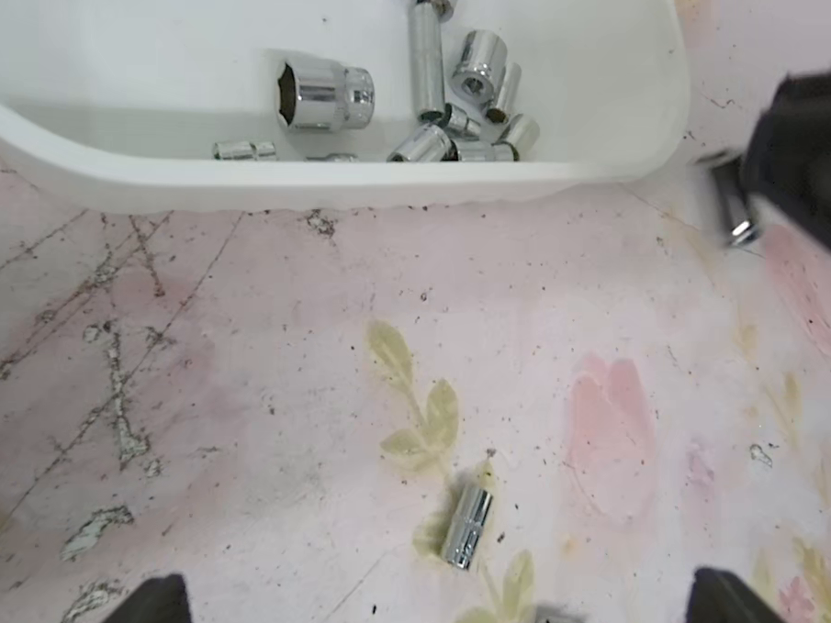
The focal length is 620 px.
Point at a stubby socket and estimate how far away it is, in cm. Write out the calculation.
Location: (324, 89)
Edge pixels: (277, 91), (373, 95)
Apparent size = √((373 − 277)² + (95 − 91)²) = 96 px
Actual size ≈ 3.4 cm
Depth = focal length × actual size ÷ apparent size = 620 × 3.4 ÷ 96 = 22.0 cm
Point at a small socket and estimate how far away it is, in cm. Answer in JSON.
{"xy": [477, 74], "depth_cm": 25.5}
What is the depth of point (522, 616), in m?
0.23
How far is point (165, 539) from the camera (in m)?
0.18
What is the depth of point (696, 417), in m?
0.30
